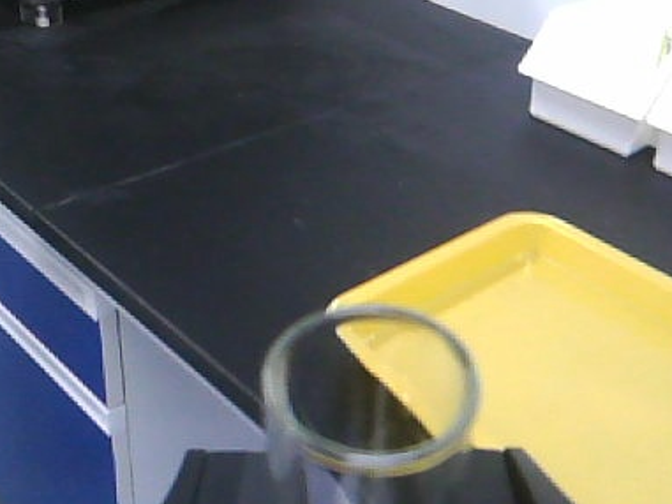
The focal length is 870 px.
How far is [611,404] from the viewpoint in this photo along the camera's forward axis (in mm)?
607

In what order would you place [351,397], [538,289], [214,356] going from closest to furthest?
[351,397]
[214,356]
[538,289]

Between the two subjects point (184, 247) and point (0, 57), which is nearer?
point (184, 247)

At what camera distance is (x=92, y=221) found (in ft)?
2.489

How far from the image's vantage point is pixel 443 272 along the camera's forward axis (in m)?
0.690

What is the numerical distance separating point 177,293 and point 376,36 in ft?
2.092

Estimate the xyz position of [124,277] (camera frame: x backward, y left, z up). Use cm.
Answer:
(-69.3, 16.7, -2.0)

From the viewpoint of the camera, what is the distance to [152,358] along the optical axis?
0.846 m

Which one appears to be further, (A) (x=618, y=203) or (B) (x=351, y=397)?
(A) (x=618, y=203)

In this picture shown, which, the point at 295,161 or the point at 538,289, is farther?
the point at 295,161

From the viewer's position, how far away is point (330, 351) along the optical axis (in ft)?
0.333

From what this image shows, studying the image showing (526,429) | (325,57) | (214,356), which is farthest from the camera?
(325,57)

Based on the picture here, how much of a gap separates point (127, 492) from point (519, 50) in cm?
75.9

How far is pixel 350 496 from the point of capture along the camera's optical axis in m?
0.092

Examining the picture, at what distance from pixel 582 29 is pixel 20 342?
73.8 cm

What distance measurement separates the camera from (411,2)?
4.369 ft

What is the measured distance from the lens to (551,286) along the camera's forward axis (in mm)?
725

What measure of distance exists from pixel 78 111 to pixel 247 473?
0.880 m

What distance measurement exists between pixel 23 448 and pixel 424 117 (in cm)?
68.0

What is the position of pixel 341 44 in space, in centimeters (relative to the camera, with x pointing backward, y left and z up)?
(-116.0, -0.7, 27.4)

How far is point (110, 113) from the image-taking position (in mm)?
934

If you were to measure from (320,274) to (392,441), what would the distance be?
2.030 feet

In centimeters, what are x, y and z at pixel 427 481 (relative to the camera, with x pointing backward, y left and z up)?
(-9.1, -1.0, -2.4)
